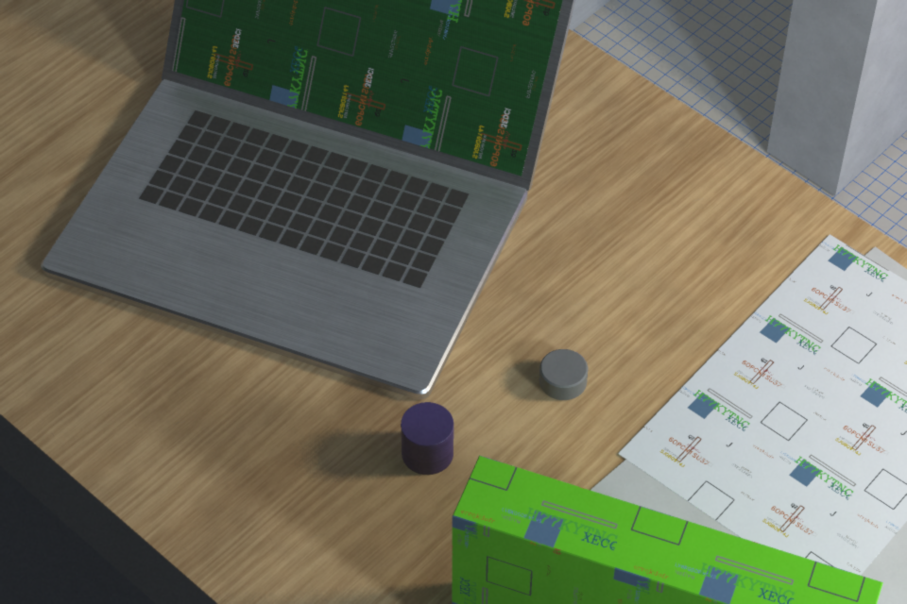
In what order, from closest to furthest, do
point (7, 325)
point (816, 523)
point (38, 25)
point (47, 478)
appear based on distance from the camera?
point (47, 478), point (816, 523), point (7, 325), point (38, 25)

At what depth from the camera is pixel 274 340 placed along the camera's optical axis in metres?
1.809

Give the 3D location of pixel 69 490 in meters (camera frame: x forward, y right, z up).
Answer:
(1.071, -0.187, -0.092)

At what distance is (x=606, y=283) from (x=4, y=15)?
2.079 feet

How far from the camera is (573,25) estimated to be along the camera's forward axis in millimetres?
2928

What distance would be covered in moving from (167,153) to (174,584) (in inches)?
37.01

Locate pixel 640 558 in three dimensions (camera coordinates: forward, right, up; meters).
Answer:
(1.496, 0.127, -0.175)

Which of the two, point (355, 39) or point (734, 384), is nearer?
point (734, 384)

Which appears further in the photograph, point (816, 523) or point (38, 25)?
point (38, 25)

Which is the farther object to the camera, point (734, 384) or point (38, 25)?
point (38, 25)

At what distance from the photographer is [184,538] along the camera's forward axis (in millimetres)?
1707

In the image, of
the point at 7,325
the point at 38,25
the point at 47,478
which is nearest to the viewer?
the point at 47,478

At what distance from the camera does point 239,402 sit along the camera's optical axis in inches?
70.28

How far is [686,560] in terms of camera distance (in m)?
1.495

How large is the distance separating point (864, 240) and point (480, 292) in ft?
1.101

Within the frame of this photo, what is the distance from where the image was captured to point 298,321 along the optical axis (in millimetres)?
1820

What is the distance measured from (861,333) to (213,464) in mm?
545

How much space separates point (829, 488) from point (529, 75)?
0.437m

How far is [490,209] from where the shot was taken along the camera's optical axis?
6.214 ft

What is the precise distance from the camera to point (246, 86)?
77.32 inches

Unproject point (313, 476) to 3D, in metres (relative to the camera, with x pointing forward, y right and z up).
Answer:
(1.742, -0.111, -0.138)

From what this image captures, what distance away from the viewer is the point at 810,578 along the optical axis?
1.487 m

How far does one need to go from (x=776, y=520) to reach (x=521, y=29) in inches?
18.62
